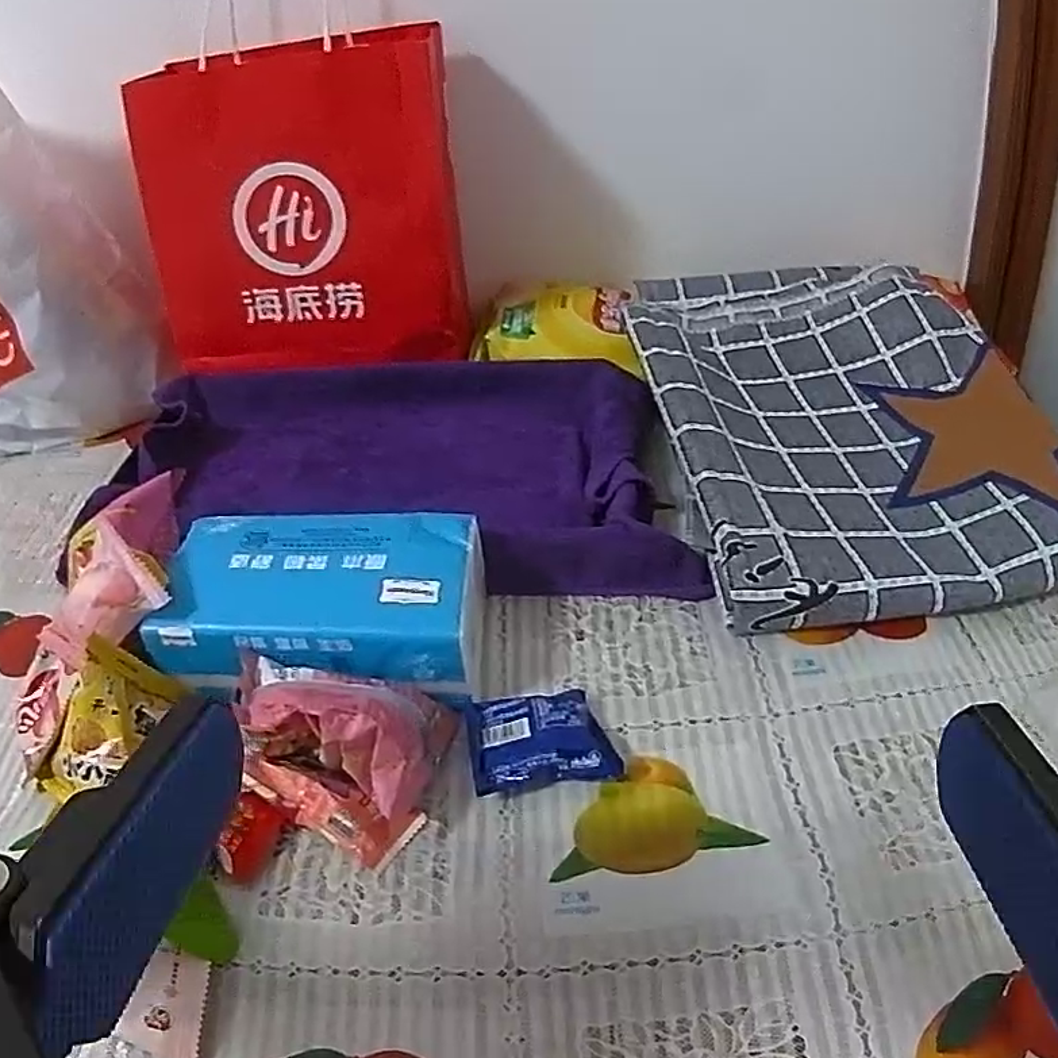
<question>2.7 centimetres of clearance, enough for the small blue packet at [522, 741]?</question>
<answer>no</answer>
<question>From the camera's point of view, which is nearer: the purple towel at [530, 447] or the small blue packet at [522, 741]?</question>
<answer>the small blue packet</answer>
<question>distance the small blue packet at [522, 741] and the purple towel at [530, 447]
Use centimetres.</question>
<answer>about 24.8 centimetres</answer>
